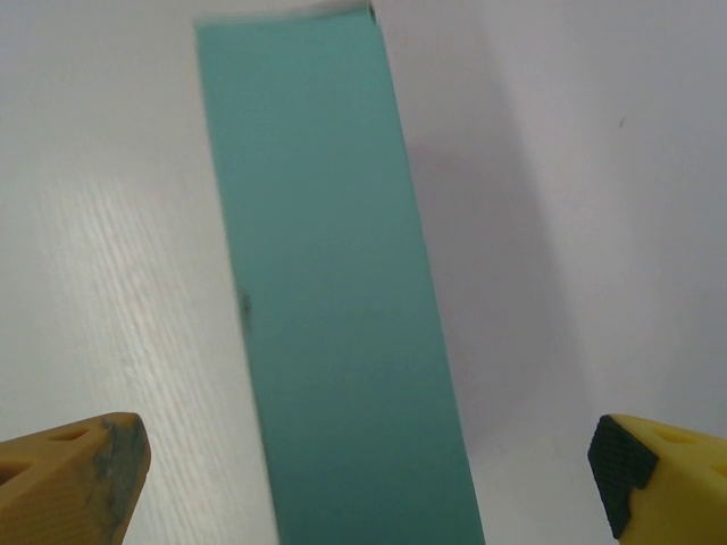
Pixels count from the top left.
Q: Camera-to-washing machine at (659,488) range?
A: No washing machine in view, so I can't say.
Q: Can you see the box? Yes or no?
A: yes
